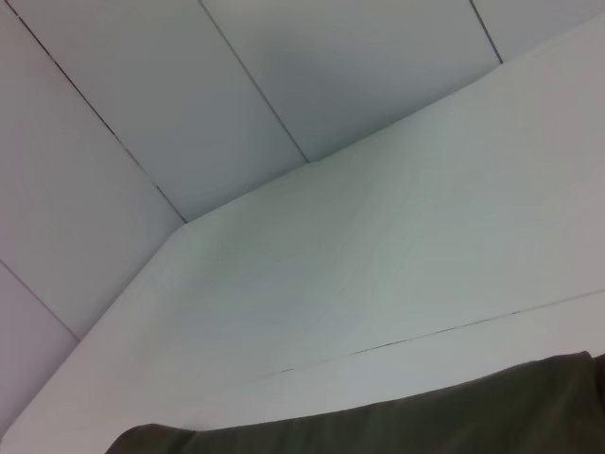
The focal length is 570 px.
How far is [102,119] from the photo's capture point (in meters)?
1.216

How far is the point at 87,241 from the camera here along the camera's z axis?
44.95 inches

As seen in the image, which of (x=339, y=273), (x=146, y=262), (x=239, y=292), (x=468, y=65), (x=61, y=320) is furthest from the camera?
(x=146, y=262)

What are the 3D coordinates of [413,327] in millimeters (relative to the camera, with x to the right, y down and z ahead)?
(90, 83, 489)

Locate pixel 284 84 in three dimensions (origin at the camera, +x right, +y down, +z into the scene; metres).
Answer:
(-0.043, -0.262, 1.036)

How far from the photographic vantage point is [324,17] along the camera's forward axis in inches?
37.06

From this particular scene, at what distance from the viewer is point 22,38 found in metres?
1.119

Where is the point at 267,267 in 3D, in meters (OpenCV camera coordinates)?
(-0.057, 0.053, 0.806)

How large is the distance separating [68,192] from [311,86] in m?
0.521

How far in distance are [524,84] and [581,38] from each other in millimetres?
106

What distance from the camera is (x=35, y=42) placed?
1138 mm

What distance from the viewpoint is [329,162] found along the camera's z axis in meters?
1.046

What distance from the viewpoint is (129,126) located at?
3.954ft

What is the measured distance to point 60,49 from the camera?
1142mm

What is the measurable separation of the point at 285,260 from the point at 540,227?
14.48 inches

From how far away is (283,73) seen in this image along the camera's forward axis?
1.023m

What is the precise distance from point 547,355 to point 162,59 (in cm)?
92.2

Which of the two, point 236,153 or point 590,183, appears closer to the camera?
point 590,183

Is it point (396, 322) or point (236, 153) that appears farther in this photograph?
point (236, 153)

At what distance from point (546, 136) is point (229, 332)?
0.429 metres

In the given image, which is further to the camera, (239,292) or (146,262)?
(146,262)

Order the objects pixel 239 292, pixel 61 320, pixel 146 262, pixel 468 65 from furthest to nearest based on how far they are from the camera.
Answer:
pixel 146 262 → pixel 61 320 → pixel 468 65 → pixel 239 292

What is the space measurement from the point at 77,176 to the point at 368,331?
2.757 ft
